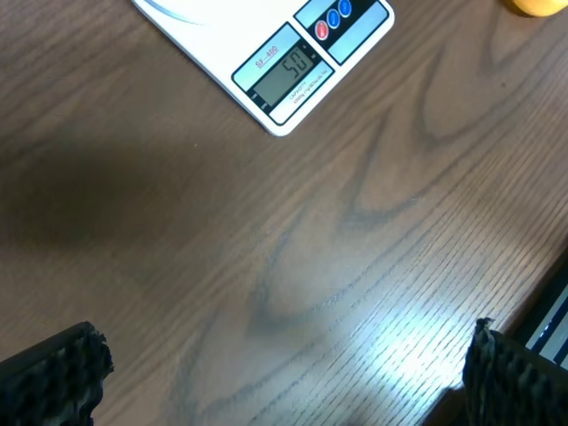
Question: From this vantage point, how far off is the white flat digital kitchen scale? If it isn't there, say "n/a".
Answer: about 30.6 cm

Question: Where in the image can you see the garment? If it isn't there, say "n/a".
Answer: n/a

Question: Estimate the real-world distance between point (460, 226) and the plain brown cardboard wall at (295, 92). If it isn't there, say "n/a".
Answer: n/a

